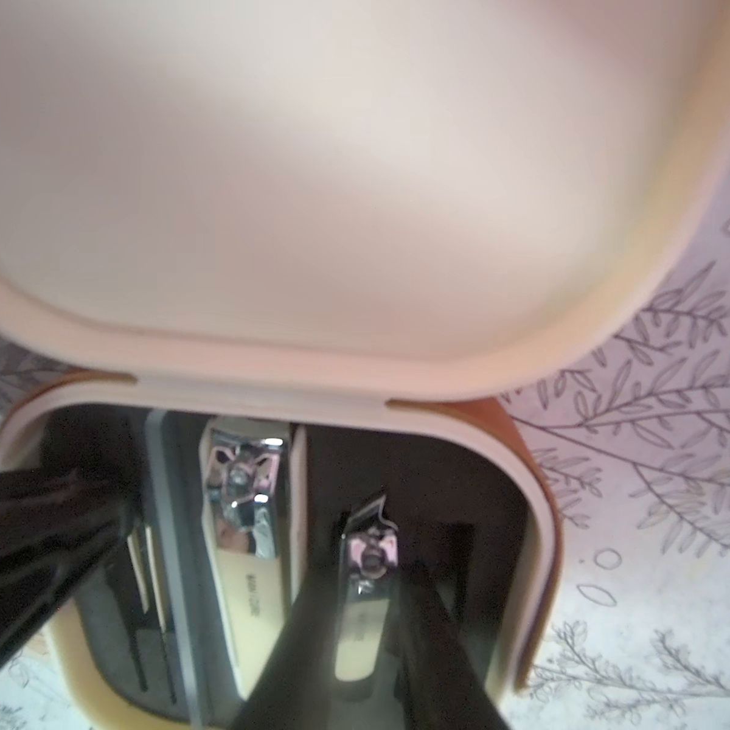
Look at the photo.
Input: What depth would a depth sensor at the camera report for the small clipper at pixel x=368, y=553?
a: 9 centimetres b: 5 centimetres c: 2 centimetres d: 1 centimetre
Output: a: 9 centimetres
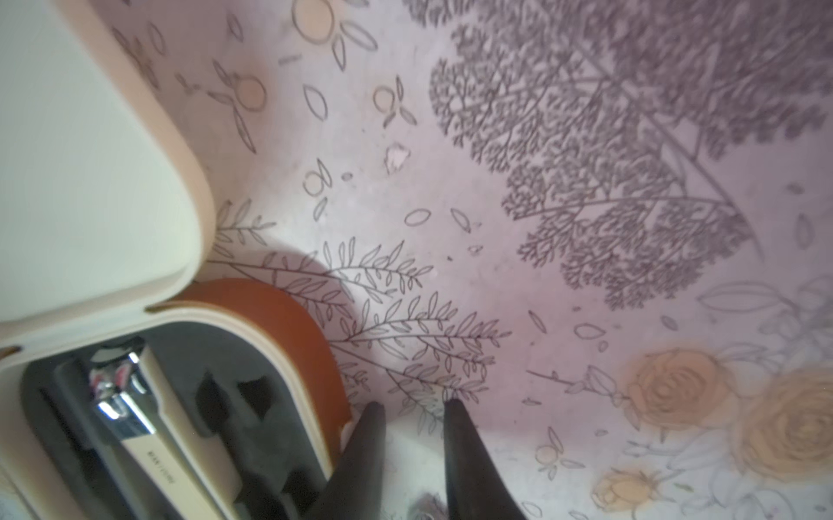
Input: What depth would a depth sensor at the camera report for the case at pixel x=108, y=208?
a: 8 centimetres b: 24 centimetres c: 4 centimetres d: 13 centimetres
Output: a: 8 centimetres
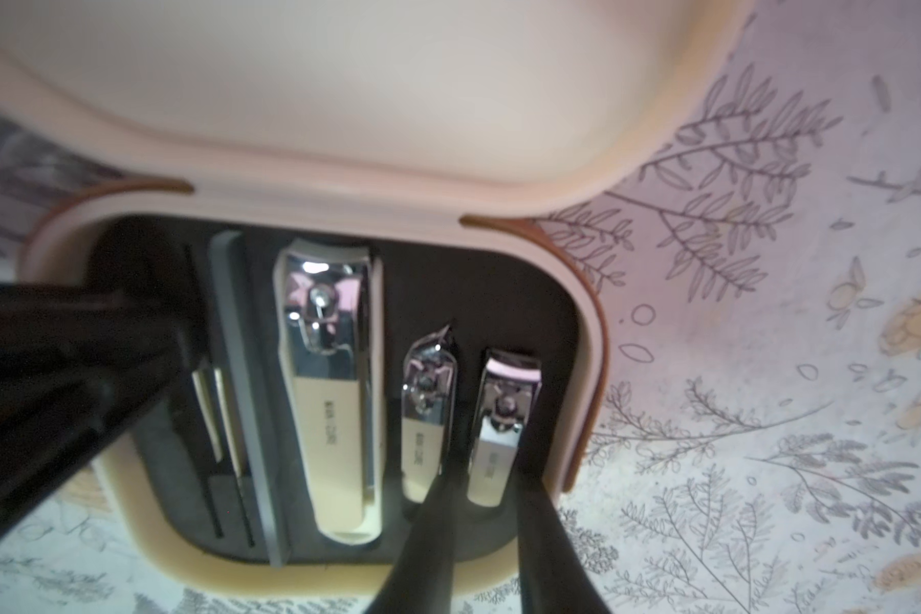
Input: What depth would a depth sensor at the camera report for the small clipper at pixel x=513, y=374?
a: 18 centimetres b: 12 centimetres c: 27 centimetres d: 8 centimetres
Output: d: 8 centimetres
